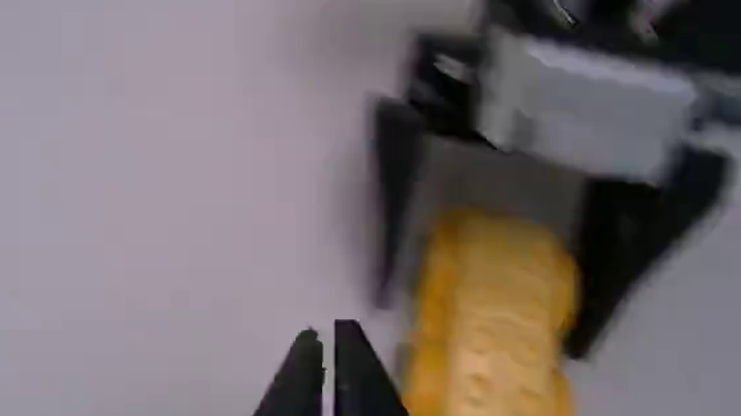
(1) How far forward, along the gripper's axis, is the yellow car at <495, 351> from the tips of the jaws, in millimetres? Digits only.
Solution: 58
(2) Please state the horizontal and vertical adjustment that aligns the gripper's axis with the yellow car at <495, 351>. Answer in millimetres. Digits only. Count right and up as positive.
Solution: (56, -60)
